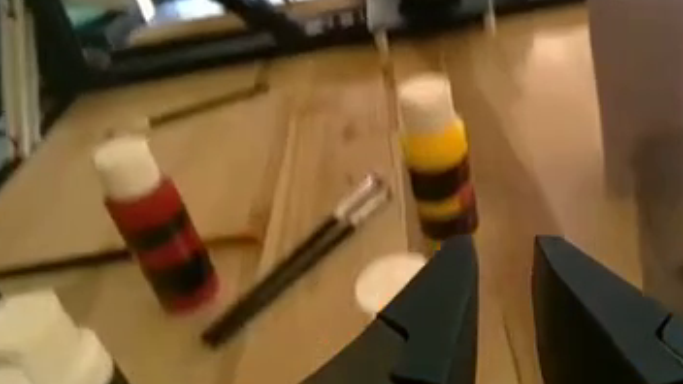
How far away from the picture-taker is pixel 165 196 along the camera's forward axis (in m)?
0.334

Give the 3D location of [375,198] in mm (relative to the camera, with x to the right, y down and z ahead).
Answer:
(23, 4, 402)

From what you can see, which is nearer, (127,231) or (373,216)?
(127,231)

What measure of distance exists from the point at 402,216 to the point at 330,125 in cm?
13.8

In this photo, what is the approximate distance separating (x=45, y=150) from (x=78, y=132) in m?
0.029

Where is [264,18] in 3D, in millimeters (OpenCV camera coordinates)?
(-70, -164, 602)

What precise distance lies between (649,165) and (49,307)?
24.0cm

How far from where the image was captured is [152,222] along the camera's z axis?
332mm

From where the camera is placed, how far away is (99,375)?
25.1 cm

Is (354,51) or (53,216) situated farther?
(354,51)

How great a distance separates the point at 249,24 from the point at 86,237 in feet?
1.005

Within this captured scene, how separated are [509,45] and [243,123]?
0.783 feet

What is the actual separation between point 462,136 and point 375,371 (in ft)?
0.853

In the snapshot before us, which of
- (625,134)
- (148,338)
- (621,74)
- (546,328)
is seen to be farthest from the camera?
(148,338)

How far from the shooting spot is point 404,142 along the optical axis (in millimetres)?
315

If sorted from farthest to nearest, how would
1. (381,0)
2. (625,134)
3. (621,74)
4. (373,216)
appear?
(381,0), (373,216), (625,134), (621,74)

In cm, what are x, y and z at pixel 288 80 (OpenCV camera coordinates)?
(-4.6, -10.2, 58.0)

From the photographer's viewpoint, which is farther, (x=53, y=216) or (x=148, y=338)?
(x=53, y=216)

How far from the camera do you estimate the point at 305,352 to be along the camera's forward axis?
0.320 m

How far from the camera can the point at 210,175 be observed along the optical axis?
1.569 ft

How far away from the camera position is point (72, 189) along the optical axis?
0.507 metres

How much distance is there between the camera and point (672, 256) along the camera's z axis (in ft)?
0.942

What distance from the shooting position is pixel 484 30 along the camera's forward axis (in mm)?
573
